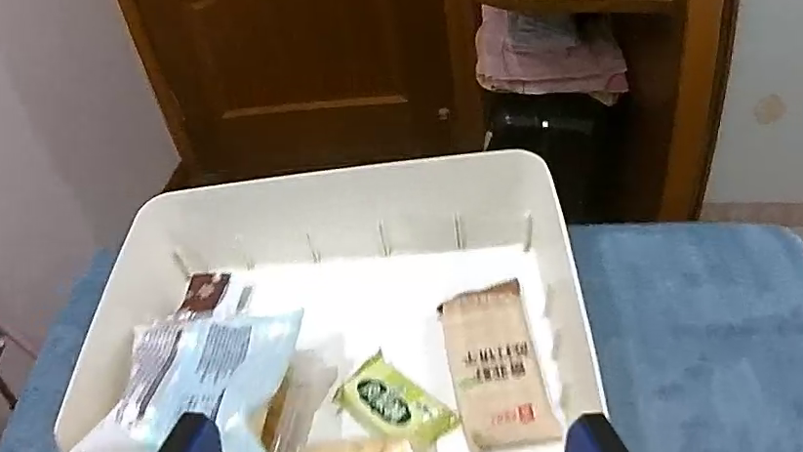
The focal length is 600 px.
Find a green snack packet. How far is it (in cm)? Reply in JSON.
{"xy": [377, 394], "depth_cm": 37.8}
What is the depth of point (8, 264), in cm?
105.8
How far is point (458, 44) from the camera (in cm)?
139.0
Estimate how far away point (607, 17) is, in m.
1.100
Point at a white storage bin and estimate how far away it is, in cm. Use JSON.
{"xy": [366, 249], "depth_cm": 48.3}
